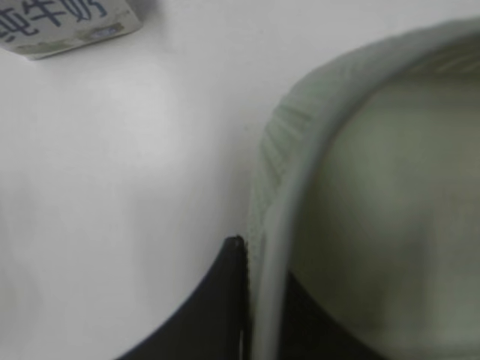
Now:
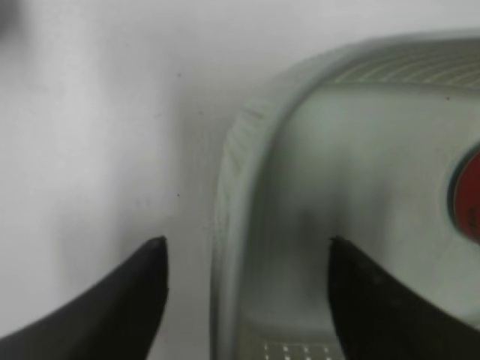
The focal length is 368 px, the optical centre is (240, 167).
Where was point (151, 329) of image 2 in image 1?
on the gripper
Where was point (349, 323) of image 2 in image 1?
on the gripper
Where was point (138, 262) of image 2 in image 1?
on the gripper
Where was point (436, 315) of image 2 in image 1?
on the gripper
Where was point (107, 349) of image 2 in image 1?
on the gripper
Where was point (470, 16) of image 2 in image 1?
out of view
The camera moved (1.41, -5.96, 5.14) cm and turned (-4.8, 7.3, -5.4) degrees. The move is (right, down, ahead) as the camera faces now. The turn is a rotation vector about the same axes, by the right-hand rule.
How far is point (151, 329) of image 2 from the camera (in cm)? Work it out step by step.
In image 1: it moves with the camera, so can't triangulate
Depth by eye ≈ 10.4 cm
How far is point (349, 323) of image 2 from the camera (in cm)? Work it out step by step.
In image 1: it moves with the camera, so can't triangulate
Depth by eye ≈ 10.1 cm
